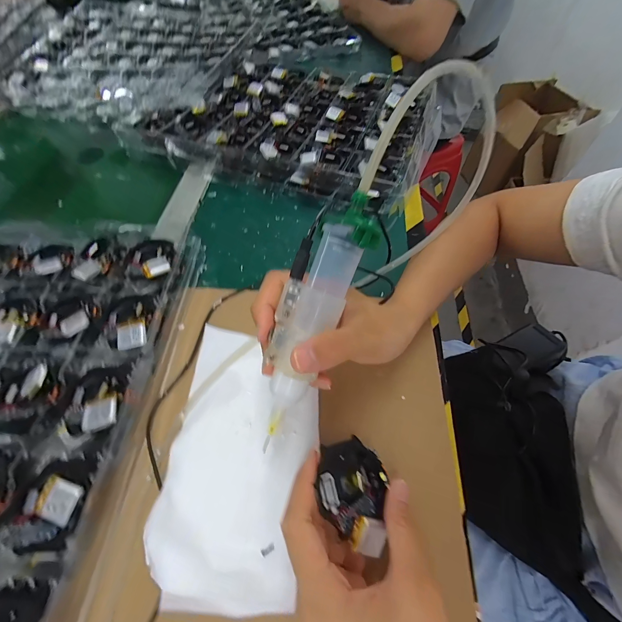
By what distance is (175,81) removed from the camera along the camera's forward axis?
475 millimetres

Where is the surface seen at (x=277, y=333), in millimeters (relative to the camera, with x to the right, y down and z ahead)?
(-20, 13, 170)

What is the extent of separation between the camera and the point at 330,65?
64.0 centimetres

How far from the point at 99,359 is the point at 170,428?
8.8 centimetres

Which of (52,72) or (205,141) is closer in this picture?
(205,141)

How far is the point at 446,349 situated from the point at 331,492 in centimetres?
39.4

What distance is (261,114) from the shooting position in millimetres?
444

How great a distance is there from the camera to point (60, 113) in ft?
1.491

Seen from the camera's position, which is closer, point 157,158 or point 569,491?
point 569,491

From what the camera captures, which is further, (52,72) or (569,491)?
(52,72)

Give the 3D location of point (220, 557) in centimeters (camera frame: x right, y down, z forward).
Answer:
(-6.0, 16.3, 18.9)

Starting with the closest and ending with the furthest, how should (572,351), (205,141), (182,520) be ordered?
(182,520) → (205,141) → (572,351)

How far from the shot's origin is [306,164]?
1.196ft

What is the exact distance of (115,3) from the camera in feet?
2.412

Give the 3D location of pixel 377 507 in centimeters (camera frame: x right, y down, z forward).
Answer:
(4.3, 12.7, 18.4)

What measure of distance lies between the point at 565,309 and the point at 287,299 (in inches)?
39.26

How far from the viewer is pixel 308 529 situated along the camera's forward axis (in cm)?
15.4

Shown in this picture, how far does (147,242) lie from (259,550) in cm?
29.1

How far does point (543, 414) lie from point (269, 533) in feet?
1.056

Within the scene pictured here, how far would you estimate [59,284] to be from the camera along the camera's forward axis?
0.282 meters

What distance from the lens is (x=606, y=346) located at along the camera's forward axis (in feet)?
2.393

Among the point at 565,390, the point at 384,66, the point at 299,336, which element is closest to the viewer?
the point at 299,336

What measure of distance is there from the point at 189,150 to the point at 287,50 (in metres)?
0.400
